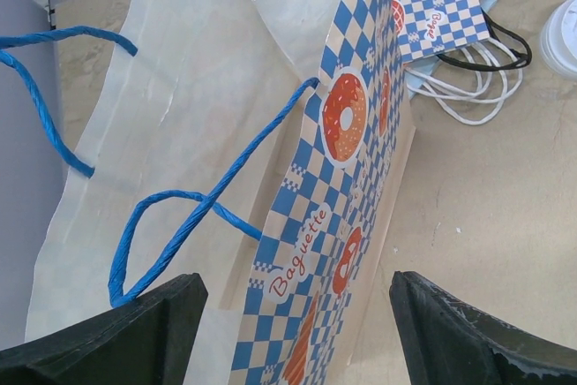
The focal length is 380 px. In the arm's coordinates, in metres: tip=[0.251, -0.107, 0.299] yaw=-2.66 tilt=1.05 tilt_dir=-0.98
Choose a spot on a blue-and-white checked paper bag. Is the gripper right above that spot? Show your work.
Blue-and-white checked paper bag: pixel (327, 221)
Going straight down, the gripper lands at: (335, 285)
Gap right in the image ~ 0.002 m
Gap up in the image ~ 0.033 m
Image right, in the arm's axes = (cos(yaw), sin(yaw)) = (cos(-2.66), sin(-2.66)) = (-0.886, -0.463)
Image up, in the arm's axes = (-sin(yaw), cos(yaw)) = (0.463, -0.886)
Move = gap right * image right + gap up * image up = 0.002 * (-0.886, -0.463) + 0.033 * (0.463, -0.886) = (0.014, -0.030) m
Goal = tip + move = (0.251, -0.107) + (0.014, -0.030) = (0.265, -0.137) m
Length of the move = sqrt(0.014**2 + (-0.030)**2) = 0.033 m
Lined up (within 0.02 m)? 0.033 >= 0.02, so no
